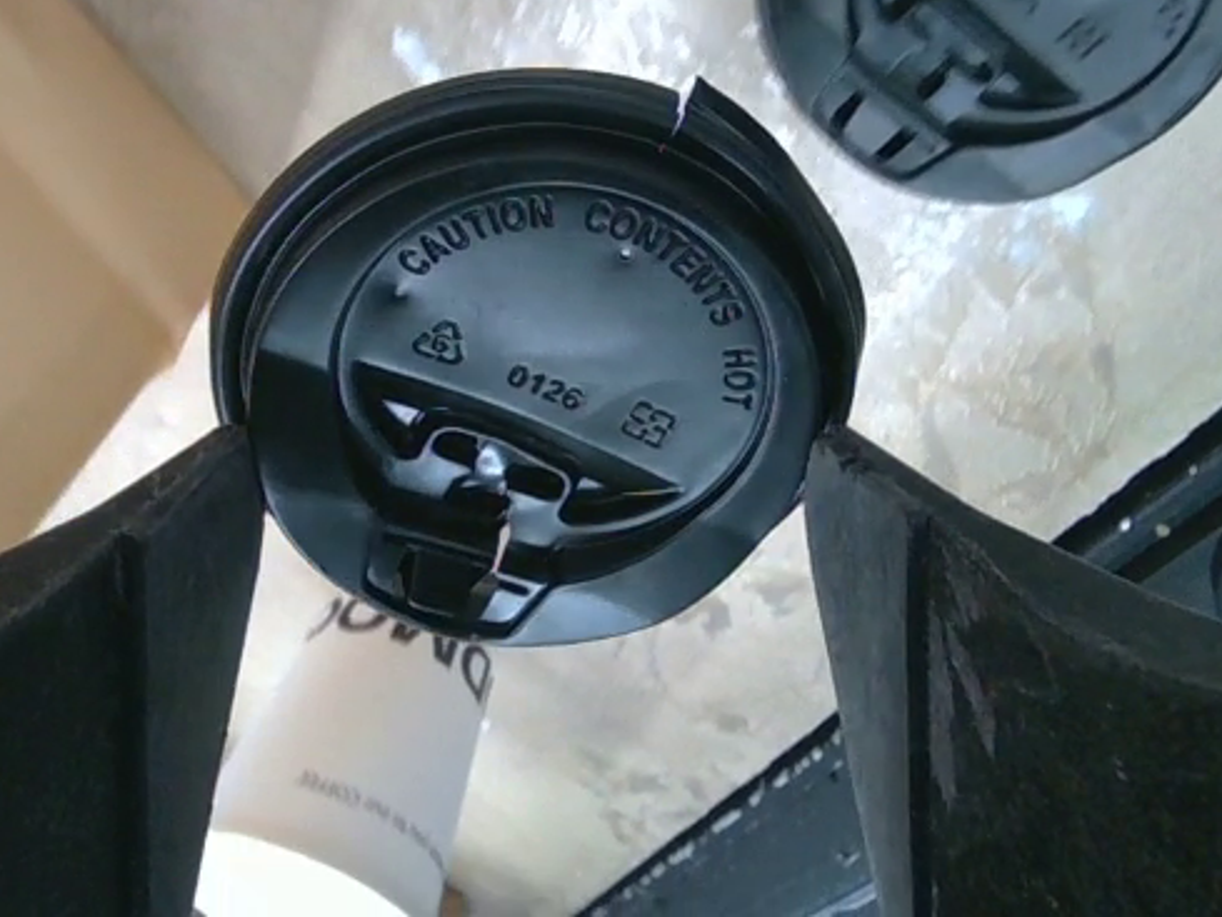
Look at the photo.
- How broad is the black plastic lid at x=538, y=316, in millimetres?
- about 81 millimetres
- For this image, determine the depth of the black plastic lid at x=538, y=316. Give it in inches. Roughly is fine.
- about 5 inches
